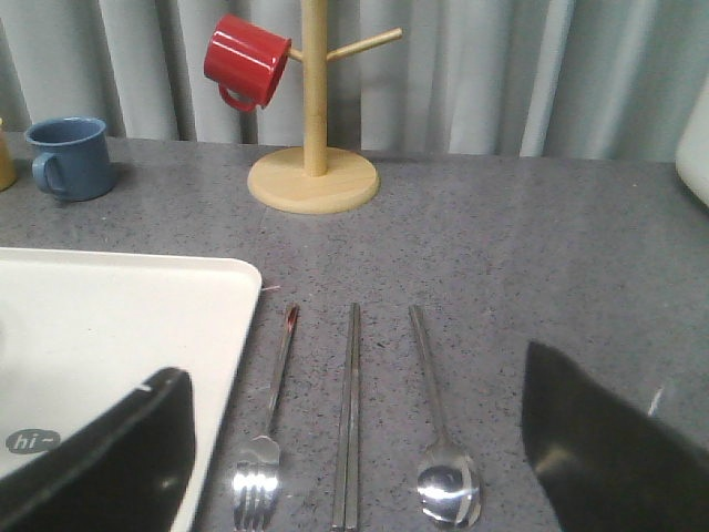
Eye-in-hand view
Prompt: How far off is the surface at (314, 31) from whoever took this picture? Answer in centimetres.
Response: 53.6cm

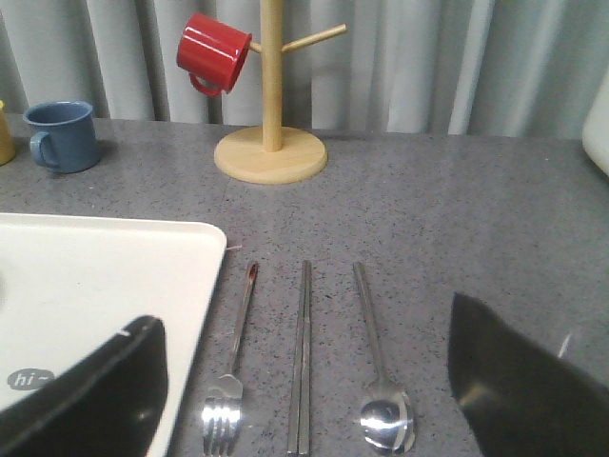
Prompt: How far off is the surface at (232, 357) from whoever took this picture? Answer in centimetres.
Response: 35.0cm

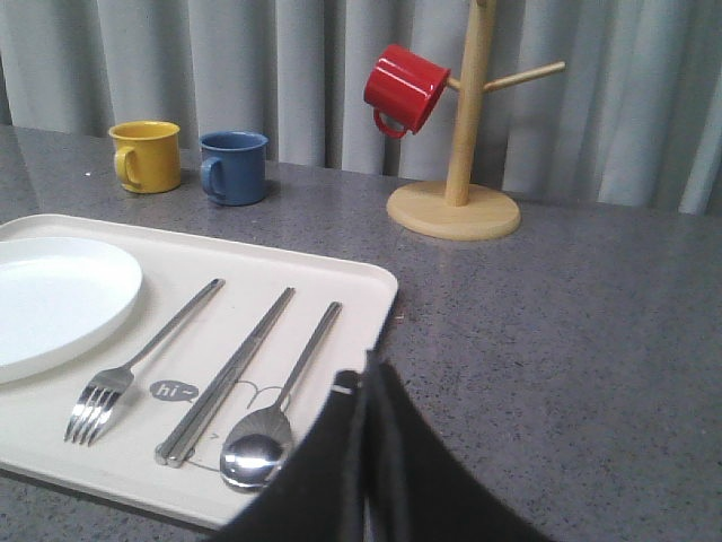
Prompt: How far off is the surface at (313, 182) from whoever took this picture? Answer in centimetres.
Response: 69.9cm

